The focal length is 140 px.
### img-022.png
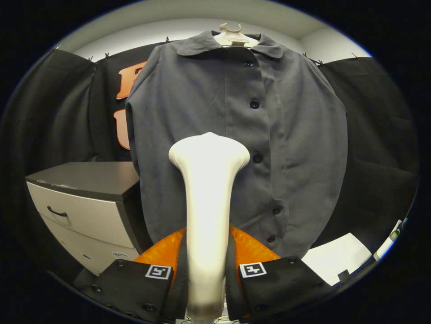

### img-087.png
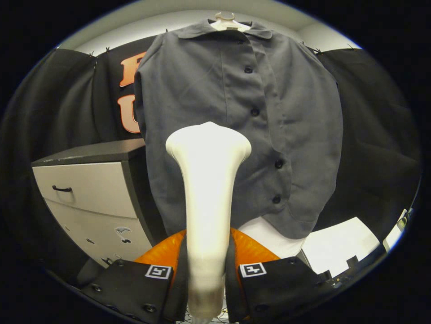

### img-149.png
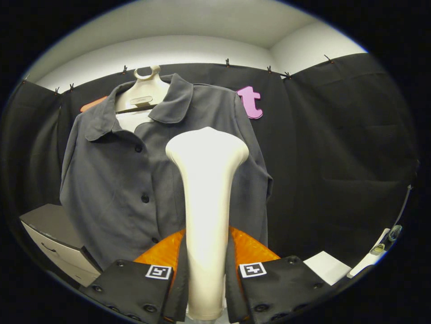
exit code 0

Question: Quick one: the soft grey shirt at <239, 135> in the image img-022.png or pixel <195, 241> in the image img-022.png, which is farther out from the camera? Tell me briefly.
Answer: the soft grey shirt at <239, 135> in the image img-022.png

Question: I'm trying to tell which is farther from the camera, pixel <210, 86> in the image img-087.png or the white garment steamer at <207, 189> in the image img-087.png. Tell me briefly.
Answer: I'd go with pixel <210, 86> in the image img-087.png.

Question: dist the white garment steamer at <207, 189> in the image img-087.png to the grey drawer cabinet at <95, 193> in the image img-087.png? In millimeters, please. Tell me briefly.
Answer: Close to 336 millimetres.

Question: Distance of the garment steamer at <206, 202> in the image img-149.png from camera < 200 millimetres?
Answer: yep

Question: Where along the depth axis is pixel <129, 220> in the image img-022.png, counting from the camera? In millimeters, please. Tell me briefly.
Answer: Around 227 millimetres.

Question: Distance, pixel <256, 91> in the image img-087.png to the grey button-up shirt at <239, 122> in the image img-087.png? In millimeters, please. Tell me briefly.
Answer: It's about 76 millimetres.

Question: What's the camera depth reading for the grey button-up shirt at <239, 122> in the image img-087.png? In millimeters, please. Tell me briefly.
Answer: Close to 238 millimetres.

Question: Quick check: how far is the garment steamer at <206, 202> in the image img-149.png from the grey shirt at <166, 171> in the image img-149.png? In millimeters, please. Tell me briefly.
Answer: That's roughly 141 millimetres.

